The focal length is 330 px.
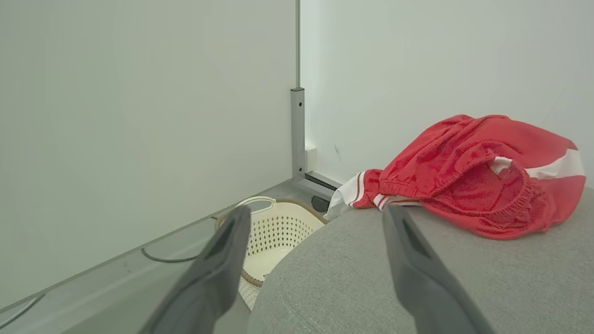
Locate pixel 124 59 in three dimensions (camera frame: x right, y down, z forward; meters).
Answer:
(-0.331, -0.204, 0.663)

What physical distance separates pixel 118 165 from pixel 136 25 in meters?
0.278

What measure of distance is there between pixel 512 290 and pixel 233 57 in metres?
0.759

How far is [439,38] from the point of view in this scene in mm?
763

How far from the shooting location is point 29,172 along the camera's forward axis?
59.1cm

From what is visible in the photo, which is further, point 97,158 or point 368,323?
point 97,158

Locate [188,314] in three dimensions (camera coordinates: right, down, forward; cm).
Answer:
(-2.3, 3.2, 6.8)

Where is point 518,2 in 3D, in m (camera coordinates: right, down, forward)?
(0.431, -0.321, 0.638)

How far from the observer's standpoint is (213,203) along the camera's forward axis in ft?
2.955

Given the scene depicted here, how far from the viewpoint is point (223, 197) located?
3.018ft

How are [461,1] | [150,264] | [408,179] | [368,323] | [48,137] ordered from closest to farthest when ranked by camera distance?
[368,323]
[408,179]
[48,137]
[461,1]
[150,264]

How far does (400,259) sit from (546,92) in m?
0.741

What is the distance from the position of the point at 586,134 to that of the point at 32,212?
105.7 centimetres

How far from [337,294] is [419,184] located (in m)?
0.184

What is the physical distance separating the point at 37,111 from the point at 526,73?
918 millimetres

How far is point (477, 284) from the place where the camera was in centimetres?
28.9

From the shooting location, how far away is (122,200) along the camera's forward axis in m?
0.720

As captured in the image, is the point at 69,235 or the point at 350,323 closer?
the point at 350,323

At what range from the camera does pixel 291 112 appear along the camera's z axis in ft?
3.367

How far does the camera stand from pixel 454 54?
74.6 centimetres

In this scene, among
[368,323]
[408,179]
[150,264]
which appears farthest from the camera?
[150,264]

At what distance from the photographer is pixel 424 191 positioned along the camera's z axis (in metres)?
0.401

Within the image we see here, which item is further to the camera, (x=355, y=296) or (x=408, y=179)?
(x=408, y=179)
